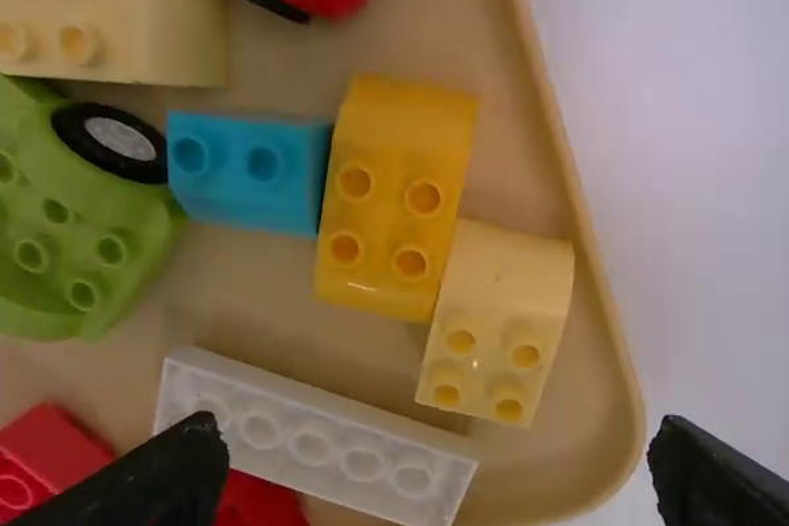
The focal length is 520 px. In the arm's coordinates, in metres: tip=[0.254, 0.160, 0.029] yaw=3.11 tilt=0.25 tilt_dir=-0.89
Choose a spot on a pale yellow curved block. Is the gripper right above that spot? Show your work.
Pale yellow curved block: at (507, 284)
Where the gripper would land: (458, 357)
Error right in the picture: about 0.011 m
Error up in the picture: about 0.019 m
Picture right, in the arm's axes = (cos(yaw), sin(yaw)) = (cos(3.11), sin(3.11)) = (-1.000, 0.032)
Picture up, in the arm's axes = (-sin(yaw), cos(yaw)) = (-0.032, -1.000)
Move = error right * picture right + error up * picture up = 0.011 * (-1.000, 0.032) + 0.019 * (-0.032, -1.000) = (-0.012, -0.019) m
New position = tip + move = (0.254, 0.160) + (-0.012, -0.019) = (0.242, 0.141) m
Length of the move = sqrt((-0.012)^2 + (-0.019)^2) = 0.022 m
Lined up (within 0.02 m)? 0.022 >= 0.02, so no
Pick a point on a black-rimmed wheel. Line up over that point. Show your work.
Black-rimmed wheel: at (115, 140)
Where the gripper would land: (458, 357)
Error right in the picture: about -0.088 m
Error up in the picture: about 0.053 m
Picture right, in the arm's axes = (cos(yaw), sin(yaw)) = (cos(3.11), sin(3.11)) = (-1.000, 0.032)
Picture up, in the arm's axes = (-sin(yaw), cos(yaw)) = (-0.032, -1.000)
Move = error right * picture right + error up * picture up = -0.088 * (-1.000, 0.032) + 0.053 * (-0.032, -1.000) = (0.086, -0.056) m
New position = tip + move = (0.254, 0.160) + (0.086, -0.056) = (0.340, 0.104) m
Length of the move = sqrt(0.086^2 + (-0.056)^2) = 0.103 m
Lined up before the move (within 0.02 m)? 0.103 >= 0.02, so no
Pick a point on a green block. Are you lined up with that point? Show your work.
Green block: at (86, 232)
Where the gripper would land: (458, 357)
Error right in the picture: about -0.095 m
Error up in the picture: about 0.031 m
Picture right, in the arm's axes = (cos(yaw), sin(yaw)) = (cos(3.11), sin(3.11)) = (-1.000, 0.032)
Picture up, in the arm's axes = (-sin(yaw), cos(yaw)) = (-0.032, -1.000)
Move = error right * picture right + error up * picture up = -0.095 * (-1.000, 0.032) + 0.031 * (-0.032, -1.000) = (0.094, -0.034) m
New position = tip + move = (0.254, 0.160) + (0.094, -0.034) = (0.348, 0.126) m
Length of the move = sqrt(0.094^2 + (-0.034)^2) = 0.100 m
Lined up (within 0.02 m)? 0.100 >= 0.02, so no
